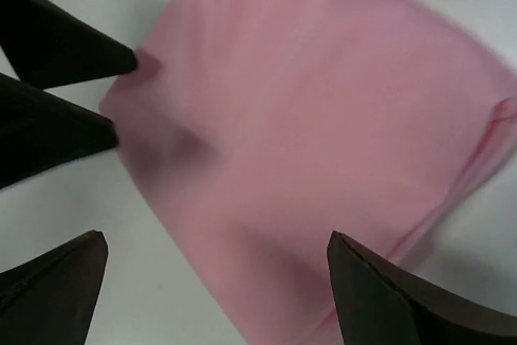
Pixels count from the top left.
Does the TCP fall short of the cloth at pixel (x=300, y=104) after 20 cm along its heading?
[a] No
[b] Yes
a

How far do I need to slide sideways to line up with the cloth at pixel (x=300, y=104)?
[a] 4.6 cm left
[b] 4.6 cm right
b

